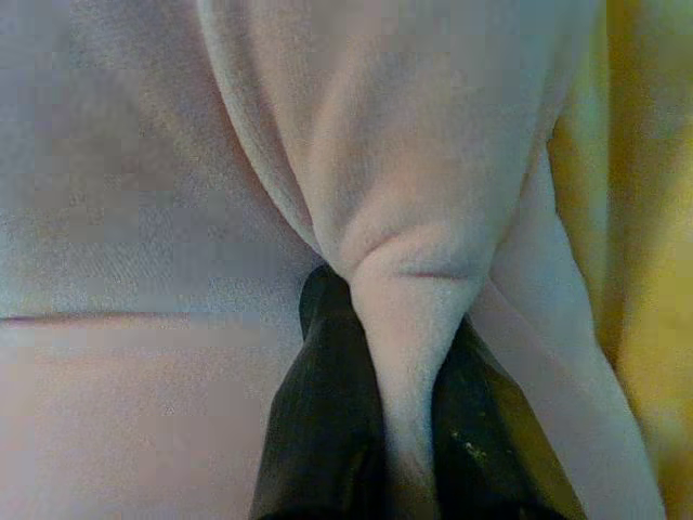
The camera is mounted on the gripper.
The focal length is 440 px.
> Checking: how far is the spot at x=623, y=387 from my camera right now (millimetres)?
109
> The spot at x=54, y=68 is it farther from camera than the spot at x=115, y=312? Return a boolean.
False
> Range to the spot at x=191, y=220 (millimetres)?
84
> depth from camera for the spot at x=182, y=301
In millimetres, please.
96
